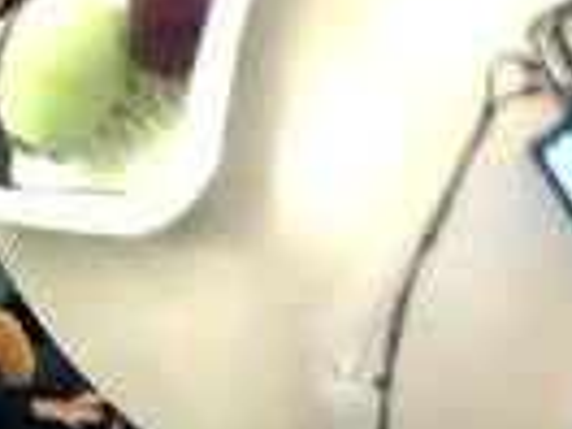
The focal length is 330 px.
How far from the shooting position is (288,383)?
0.873ft

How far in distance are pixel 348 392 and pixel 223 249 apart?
0.524ft

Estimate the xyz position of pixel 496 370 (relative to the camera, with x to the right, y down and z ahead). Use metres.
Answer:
(0.178, 0.152, 0.248)

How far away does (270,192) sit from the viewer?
11.36 inches

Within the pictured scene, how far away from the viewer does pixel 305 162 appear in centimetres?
28.9

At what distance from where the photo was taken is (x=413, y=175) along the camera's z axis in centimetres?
27.8

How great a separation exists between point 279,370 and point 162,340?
10.3 cm

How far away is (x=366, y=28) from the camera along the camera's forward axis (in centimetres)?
30.0

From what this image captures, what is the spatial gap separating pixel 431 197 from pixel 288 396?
0.694 ft

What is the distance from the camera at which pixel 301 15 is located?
1.020 feet

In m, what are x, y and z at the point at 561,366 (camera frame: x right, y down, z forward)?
(0.253, 0.167, 0.239)

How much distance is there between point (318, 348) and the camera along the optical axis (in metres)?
0.269

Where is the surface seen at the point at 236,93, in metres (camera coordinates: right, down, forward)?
(-0.051, -0.115, 0.305)

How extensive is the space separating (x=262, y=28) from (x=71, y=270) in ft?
1.033

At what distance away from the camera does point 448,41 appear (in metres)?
0.289

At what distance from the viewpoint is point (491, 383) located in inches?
9.72

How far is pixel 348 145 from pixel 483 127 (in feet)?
0.440

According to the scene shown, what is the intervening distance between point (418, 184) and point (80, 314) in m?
0.341
